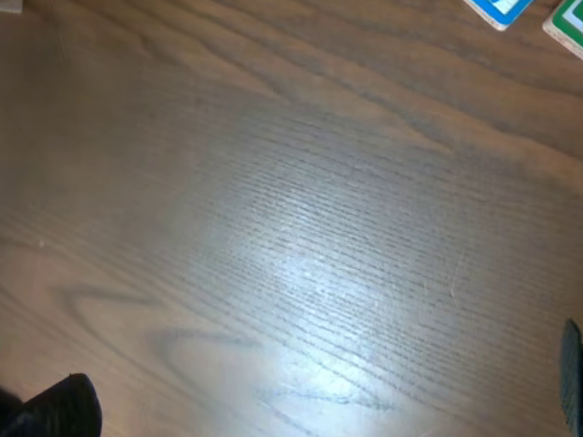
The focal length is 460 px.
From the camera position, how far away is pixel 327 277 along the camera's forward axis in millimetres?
306

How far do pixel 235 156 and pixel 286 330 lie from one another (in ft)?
0.42

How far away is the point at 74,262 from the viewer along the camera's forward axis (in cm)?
38.7

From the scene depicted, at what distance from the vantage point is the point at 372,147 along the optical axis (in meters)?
0.27

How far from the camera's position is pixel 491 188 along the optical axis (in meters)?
0.25

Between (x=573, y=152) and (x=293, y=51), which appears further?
(x=293, y=51)

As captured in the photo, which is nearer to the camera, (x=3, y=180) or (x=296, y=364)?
(x=296, y=364)

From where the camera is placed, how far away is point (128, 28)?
304 millimetres

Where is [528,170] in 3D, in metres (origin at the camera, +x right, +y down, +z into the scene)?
(0.128, -0.026, 0.242)

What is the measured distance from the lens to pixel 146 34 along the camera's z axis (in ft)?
0.99

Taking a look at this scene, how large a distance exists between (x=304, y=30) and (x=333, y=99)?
42 millimetres

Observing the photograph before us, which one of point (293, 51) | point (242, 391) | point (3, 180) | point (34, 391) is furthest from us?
point (34, 391)

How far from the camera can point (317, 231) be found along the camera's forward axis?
0.30 meters

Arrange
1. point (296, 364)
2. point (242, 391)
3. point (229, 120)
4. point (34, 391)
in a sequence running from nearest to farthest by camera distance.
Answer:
point (229, 120) → point (296, 364) → point (242, 391) → point (34, 391)

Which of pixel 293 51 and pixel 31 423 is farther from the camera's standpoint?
pixel 293 51

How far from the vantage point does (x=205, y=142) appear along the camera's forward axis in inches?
12.13

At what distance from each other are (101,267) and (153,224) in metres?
0.07

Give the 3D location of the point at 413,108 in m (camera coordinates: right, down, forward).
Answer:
(0.069, -0.061, 0.254)

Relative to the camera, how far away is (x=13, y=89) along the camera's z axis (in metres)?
0.35

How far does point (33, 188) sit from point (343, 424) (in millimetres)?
306

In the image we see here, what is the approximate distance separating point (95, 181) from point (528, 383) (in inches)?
13.08

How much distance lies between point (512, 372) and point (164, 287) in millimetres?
254

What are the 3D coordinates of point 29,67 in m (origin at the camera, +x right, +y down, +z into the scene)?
(-0.190, -0.110, 0.342)
